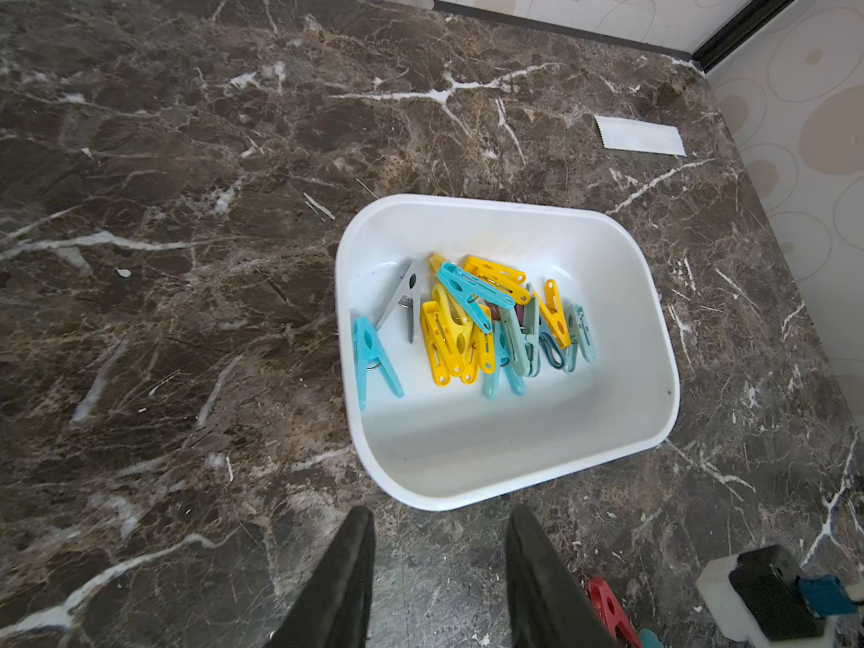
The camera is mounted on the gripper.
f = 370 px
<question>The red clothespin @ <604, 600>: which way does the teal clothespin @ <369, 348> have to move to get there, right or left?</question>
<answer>Right.</answer>
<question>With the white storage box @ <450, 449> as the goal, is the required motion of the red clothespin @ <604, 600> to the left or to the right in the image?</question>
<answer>Left.</answer>
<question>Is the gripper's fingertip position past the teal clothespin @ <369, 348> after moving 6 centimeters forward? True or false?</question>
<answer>False.</answer>
